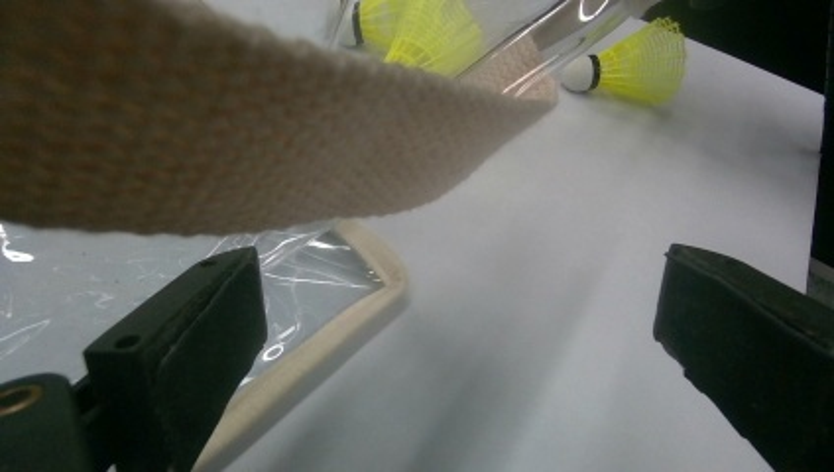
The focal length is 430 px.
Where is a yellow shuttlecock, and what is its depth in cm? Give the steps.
Pixel: (636, 69)
Edge pixels: (616, 46), (643, 101)
Apparent size = sqrt((643 - 616)**2 + (101 - 46)**2) = 61 px
Real size ~ 4.7 cm
Depth = focal length * real size / apparent size = 430 * 4.7 / 61 = 33.1 cm
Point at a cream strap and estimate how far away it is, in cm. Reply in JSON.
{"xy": [189, 124], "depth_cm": 3.1}
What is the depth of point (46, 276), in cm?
14.7
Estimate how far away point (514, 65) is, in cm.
11.2
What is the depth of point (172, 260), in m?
0.159
